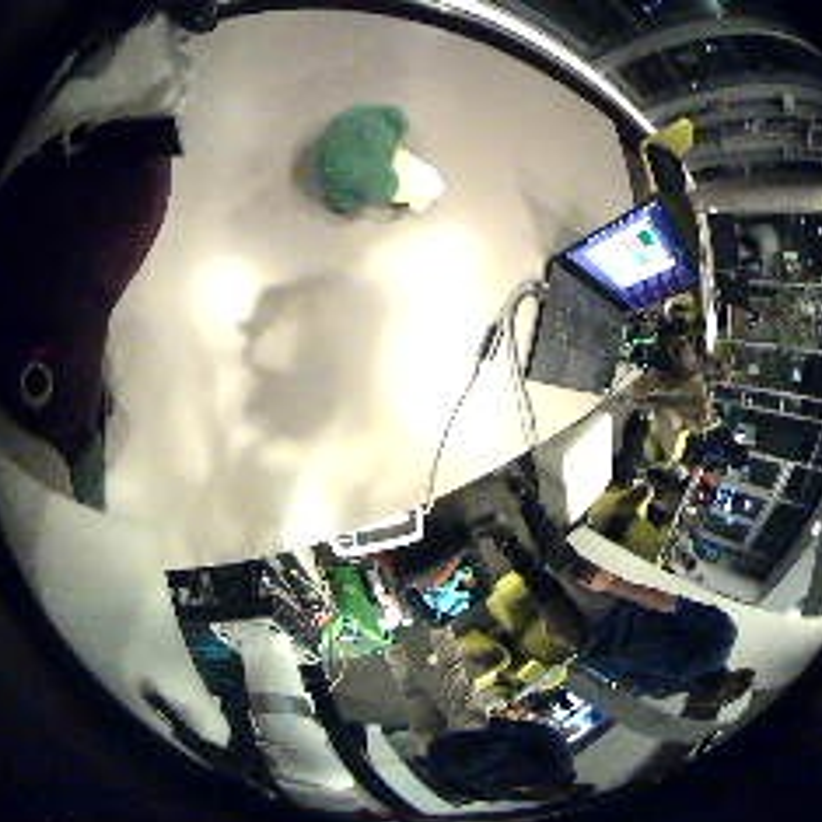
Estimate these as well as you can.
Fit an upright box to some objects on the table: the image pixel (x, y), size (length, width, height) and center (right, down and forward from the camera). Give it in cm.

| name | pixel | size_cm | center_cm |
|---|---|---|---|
| green plush toy | [355, 152] | [14.1, 9.3, 9.4] | [-7.7, -28.3, 21.4] |

